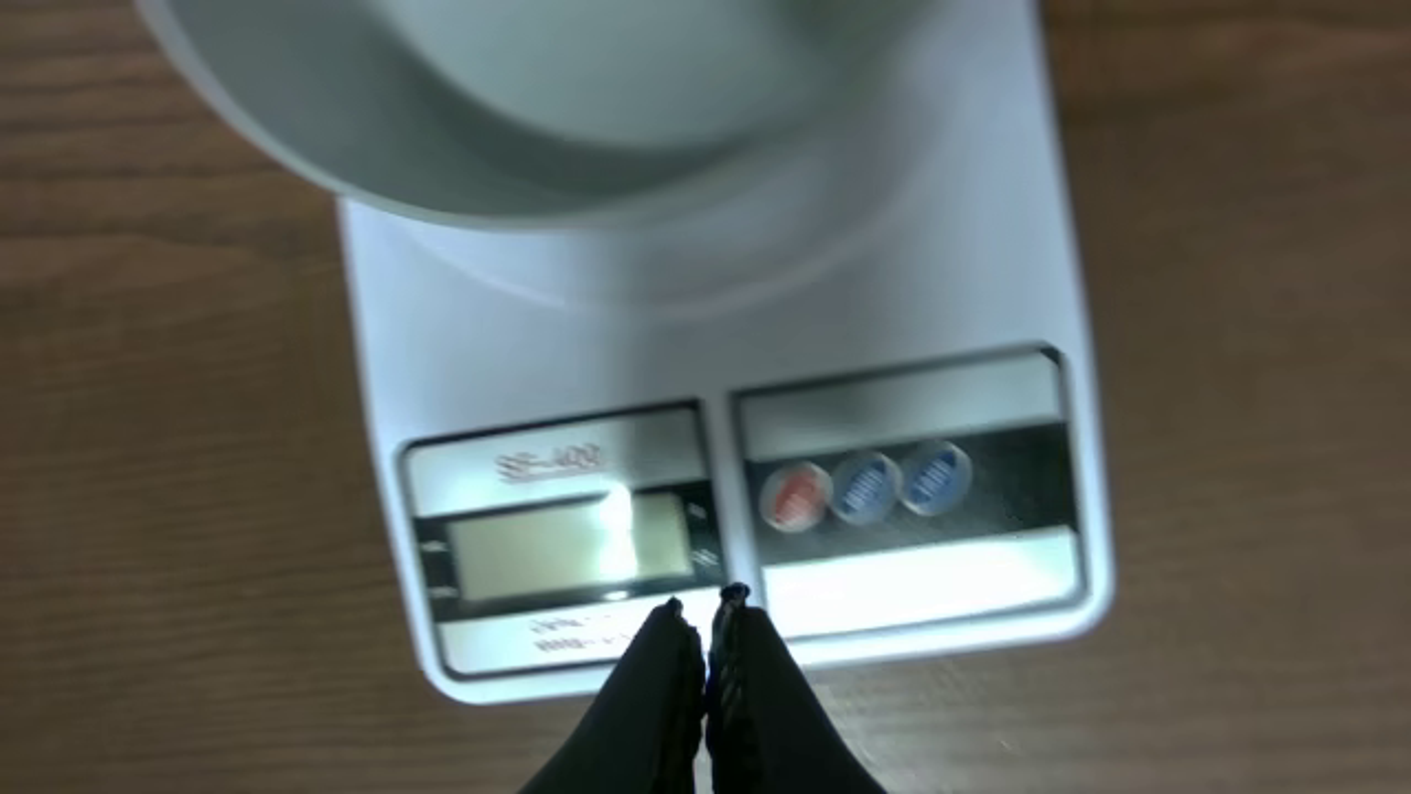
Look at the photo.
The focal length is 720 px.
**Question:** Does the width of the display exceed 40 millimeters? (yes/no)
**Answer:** no

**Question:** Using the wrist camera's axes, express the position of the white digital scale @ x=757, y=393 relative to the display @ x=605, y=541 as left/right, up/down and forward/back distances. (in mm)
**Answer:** 32 to the right, then 32 up, then 6 back

